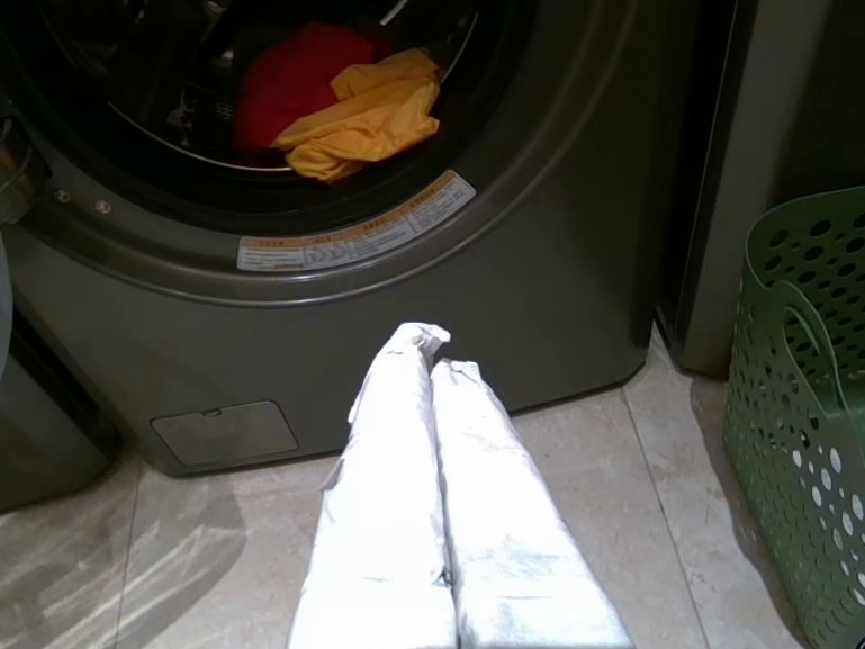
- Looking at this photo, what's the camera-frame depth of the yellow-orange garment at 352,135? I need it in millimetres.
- 714 mm.
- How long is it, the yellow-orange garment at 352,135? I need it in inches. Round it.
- 7 in.
